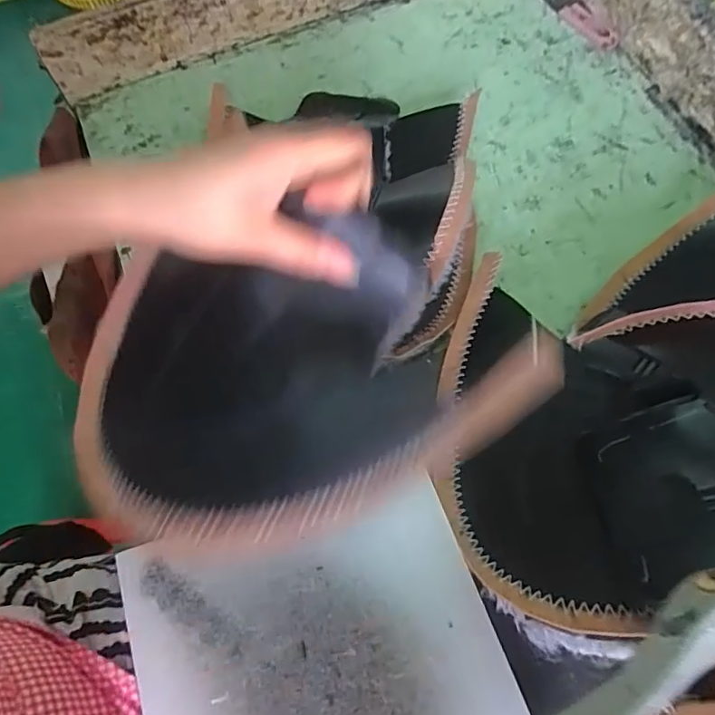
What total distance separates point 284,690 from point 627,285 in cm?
37.0

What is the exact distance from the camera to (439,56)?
54.5 cm

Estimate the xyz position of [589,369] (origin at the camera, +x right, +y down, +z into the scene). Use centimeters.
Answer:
(14.3, 0.8, 34.0)

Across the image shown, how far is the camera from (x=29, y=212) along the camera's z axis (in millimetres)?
264

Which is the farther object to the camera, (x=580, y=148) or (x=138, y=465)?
(x=580, y=148)

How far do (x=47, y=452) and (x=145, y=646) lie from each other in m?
1.041

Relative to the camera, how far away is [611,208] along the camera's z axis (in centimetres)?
47.4

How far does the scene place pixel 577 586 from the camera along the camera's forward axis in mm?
281

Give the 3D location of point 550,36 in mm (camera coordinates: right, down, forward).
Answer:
(192, -323, 554)

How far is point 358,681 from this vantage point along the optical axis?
28.3cm

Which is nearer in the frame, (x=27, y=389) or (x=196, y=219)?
(x=196, y=219)

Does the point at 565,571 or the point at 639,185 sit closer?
the point at 565,571

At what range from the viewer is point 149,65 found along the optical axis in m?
0.527

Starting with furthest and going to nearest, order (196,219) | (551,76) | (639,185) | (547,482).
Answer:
(551,76) → (639,185) → (547,482) → (196,219)

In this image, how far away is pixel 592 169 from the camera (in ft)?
1.603

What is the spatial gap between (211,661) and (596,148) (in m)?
0.512

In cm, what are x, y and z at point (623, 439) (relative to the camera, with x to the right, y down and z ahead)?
(14.2, 4.5, 29.5)

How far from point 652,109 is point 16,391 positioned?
1.313 metres

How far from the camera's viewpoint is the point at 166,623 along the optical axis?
29.3cm

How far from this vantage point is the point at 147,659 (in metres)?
0.285

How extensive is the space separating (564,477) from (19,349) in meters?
1.316

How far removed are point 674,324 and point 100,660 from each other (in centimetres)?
46.7

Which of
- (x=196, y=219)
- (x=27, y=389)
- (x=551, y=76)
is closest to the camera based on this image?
(x=196, y=219)
